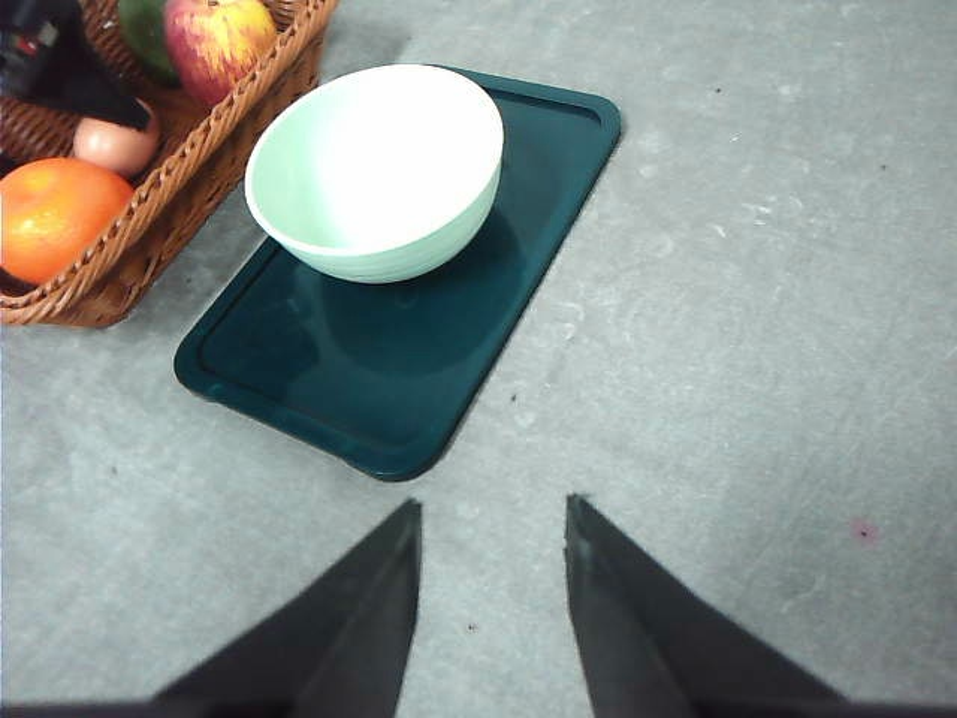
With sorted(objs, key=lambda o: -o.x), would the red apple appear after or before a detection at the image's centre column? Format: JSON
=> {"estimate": "after"}
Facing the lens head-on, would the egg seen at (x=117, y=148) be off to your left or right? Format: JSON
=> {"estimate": "right"}
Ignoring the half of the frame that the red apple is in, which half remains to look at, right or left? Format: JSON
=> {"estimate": "right"}
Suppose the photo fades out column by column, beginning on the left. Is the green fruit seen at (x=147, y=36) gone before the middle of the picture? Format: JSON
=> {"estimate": "yes"}
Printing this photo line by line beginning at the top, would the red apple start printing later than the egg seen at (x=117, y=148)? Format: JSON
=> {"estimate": "no"}
